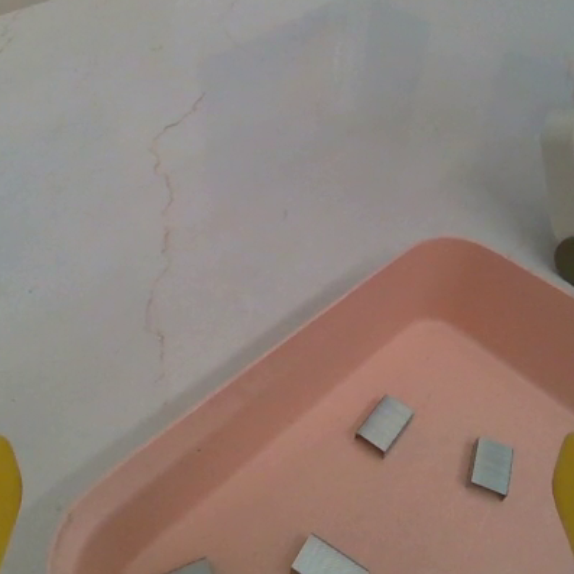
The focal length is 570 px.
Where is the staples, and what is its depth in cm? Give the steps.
Pixel: (386, 424)
Opposite edges: (370, 413), (400, 434)
Size in pixels = sqrt((400 - 370)^2 + (434 - 413)^2) = 37 px
Physical size: about 1.2 cm
Depth = focal length * physical size / size in pixels = 570 * 1.2 / 37 = 18.5 cm
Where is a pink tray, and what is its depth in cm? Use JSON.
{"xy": [247, 440], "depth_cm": 19.2}
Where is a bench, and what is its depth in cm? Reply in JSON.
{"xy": [104, 195], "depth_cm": 30.4}
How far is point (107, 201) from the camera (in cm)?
30.1
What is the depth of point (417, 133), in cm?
34.7
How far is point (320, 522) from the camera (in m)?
0.184
